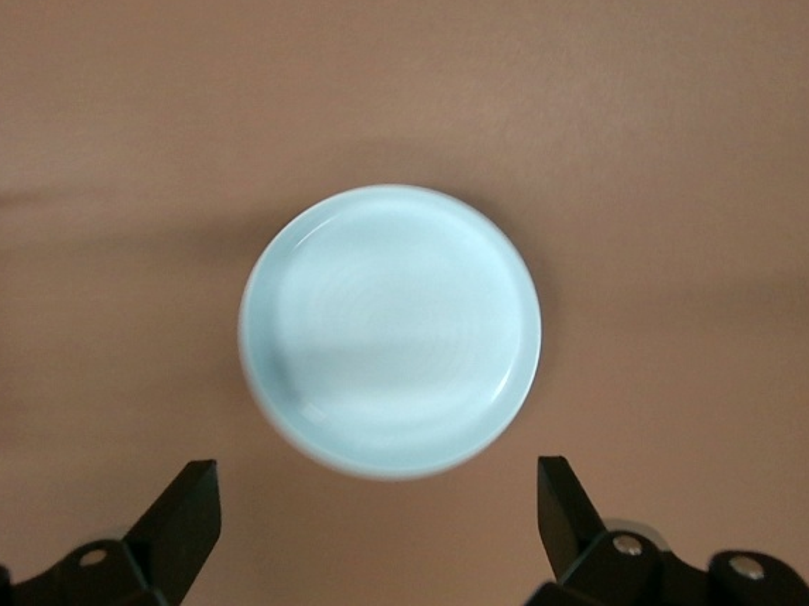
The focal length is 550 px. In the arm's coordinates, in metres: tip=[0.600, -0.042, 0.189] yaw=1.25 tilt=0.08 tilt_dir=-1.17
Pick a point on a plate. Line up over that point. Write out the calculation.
Plate: pixel (390, 312)
Spot straight below the gripper: (411, 313)
Error right in the image ≈ -0.013 m
Error up in the image ≈ 0.001 m
Image right, in the arm's axes = (cos(yaw), sin(yaw)) = (cos(1.25), sin(1.25)) = (0.315, 0.949)
Image up, in the arm's axes = (-sin(yaw), cos(yaw)) = (-0.949, 0.315)
Move = error right × image right + error up × image up = -0.013 × (0.315, 0.949) + 0.001 × (-0.949, 0.315) = (-0.005, -0.012) m
New position = tip + move = (0.600, -0.042) + (-0.005, -0.012) = (0.595, -0.054) m
Length of the move = √((-0.005)² + (-0.012)²) = 0.013 m
Lined up before the move (within 0.02 m)? 0.013 < 0.02, so yes
